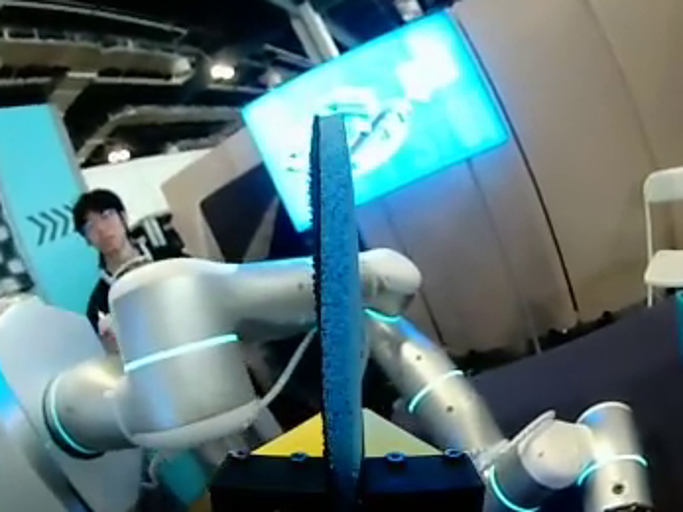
* **estimated depth of the spot at pixel [542, 282] (metres):** 1.98
* **the spot at pixel [530, 184] vs the spot at pixel [520, 325] closest:** spot at pixel [530, 184]
* **closer: the spot at pixel [662, 12] or the spot at pixel [211, 195]:** spot at pixel [662, 12]
* **depth reading for the spot at pixel [378, 211] (metres):** 2.22
* **the spot at pixel [662, 146] distance from viewpoint (metres):** 1.53
* **d(the spot at pixel [520, 325], the spot at pixel [662, 146]) (metres):** 1.24
